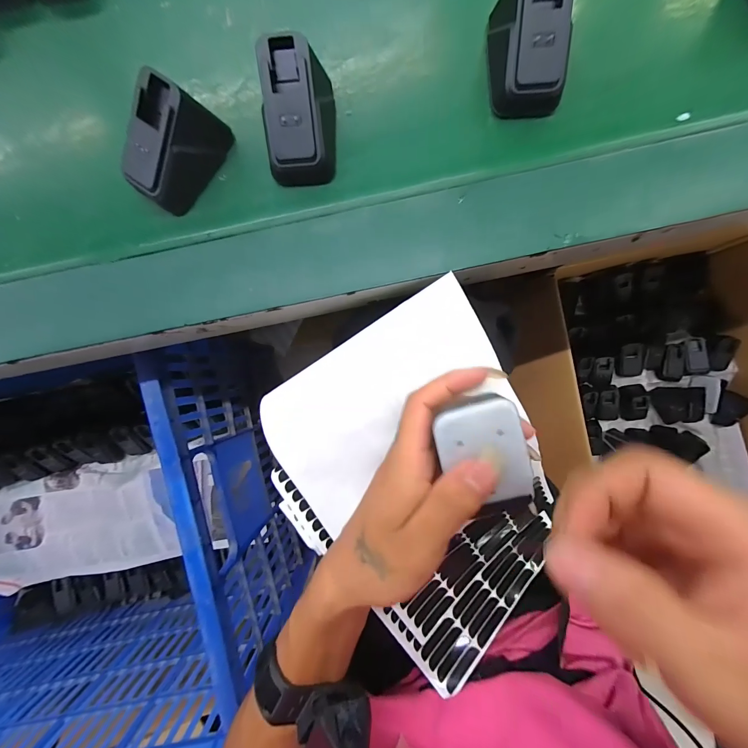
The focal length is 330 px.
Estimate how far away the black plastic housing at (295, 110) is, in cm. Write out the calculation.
Endpoints: (290, 31), (306, 186)
True size ≈ 9.4 cm
Size in pixels = sqrt((306 - 290)^2 + (186 - 31)^2) = 156 px
Depth = focal length * true size / size in pixels = 330 * 9.4 / 156 = 19.9 cm
